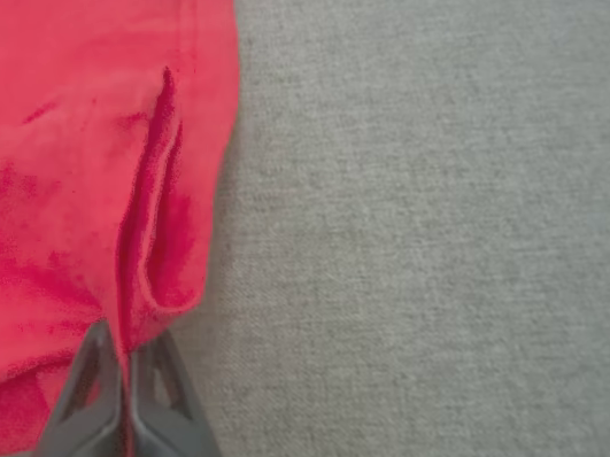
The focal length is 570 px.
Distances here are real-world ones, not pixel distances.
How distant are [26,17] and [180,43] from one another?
60 millimetres

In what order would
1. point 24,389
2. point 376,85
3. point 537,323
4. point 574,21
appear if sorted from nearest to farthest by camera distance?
point 24,389 → point 537,323 → point 376,85 → point 574,21

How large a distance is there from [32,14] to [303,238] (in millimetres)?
130

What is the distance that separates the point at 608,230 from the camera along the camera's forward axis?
5.88 inches

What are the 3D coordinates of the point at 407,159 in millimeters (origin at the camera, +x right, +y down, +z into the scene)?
(25, -17, 159)

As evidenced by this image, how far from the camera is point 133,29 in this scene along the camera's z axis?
0.18 m

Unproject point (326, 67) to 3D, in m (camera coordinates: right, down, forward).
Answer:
(0.005, -0.046, 0.179)

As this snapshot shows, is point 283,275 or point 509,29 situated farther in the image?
point 509,29

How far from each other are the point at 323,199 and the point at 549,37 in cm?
8.8

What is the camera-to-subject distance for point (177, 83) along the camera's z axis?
16.6 cm

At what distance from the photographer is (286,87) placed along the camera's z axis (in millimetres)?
174

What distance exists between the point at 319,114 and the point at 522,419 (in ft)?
0.30

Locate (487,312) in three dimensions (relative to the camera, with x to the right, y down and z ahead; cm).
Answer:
(3.9, 1.9, 13.5)

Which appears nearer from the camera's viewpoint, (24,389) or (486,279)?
(24,389)

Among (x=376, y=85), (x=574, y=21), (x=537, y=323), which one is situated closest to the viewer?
(x=537, y=323)

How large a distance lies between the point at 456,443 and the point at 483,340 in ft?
0.08

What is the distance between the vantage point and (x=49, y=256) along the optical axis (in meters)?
0.13

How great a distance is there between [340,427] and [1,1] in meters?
0.18

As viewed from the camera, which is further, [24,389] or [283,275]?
[283,275]

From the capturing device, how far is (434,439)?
0.388 feet

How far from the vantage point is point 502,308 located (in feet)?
0.45

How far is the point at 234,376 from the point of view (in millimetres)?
122

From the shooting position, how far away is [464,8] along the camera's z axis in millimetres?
199
